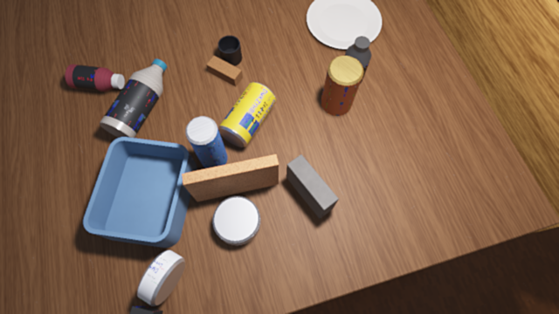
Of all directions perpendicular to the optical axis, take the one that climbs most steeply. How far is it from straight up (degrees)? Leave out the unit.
68
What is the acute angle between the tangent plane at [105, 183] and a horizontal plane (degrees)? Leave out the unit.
89
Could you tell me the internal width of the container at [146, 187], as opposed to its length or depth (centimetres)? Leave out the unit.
13.3
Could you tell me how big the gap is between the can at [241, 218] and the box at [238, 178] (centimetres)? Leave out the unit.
1.4
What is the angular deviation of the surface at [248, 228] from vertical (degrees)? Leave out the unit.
89
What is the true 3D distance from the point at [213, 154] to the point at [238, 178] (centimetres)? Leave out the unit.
6.5
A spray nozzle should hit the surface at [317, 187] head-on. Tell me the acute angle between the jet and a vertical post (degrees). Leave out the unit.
0
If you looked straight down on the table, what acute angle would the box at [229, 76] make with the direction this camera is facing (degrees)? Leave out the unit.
59
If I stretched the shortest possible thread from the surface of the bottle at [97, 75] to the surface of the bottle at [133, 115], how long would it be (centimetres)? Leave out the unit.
2.4
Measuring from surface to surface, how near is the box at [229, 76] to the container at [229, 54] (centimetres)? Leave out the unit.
0.7
